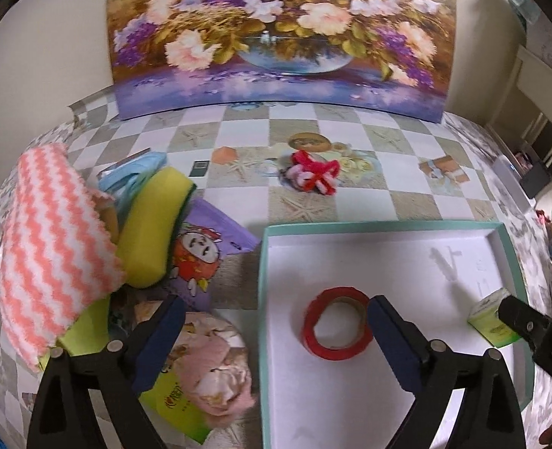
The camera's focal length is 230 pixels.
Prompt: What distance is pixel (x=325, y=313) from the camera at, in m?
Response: about 0.166 m

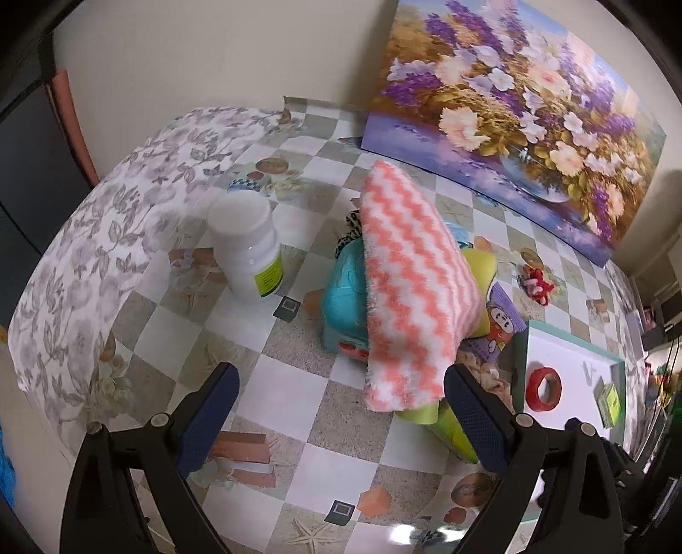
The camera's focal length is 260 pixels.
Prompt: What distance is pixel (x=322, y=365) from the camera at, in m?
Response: about 0.232 m

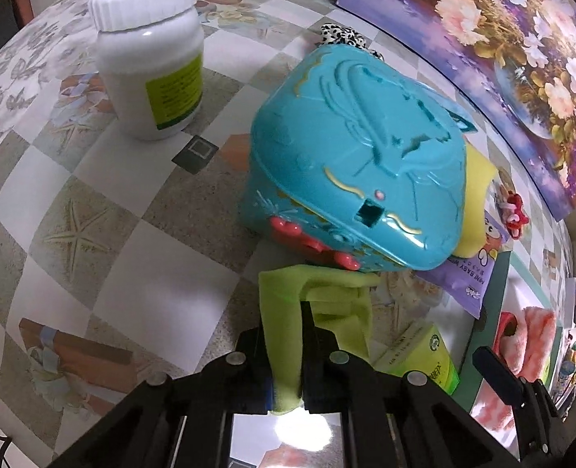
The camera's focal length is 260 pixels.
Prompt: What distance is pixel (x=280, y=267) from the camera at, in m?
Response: about 0.142 m

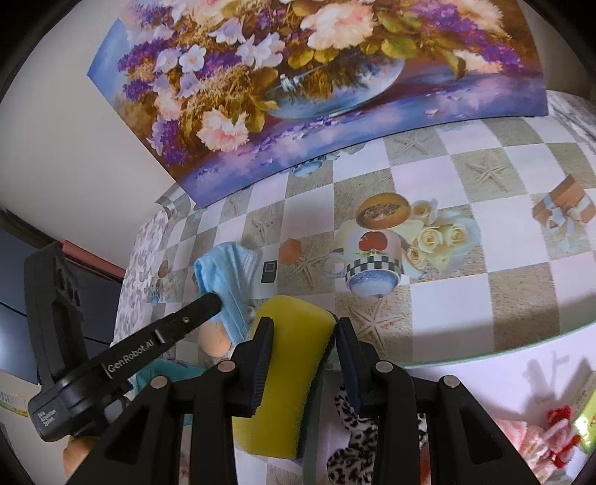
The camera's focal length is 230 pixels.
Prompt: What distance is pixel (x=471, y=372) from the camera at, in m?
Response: about 0.115 m

